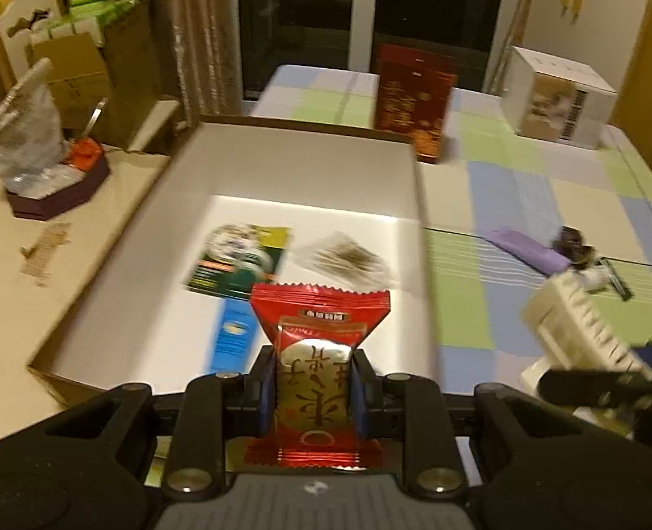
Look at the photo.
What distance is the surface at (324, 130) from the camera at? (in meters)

0.46 meters

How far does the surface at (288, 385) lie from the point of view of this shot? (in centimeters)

14 centimeters

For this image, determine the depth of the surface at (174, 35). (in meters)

1.43 meters

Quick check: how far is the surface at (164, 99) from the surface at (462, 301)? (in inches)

56 inches

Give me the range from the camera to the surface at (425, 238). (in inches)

13 inches

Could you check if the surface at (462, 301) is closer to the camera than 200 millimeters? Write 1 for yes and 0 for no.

0

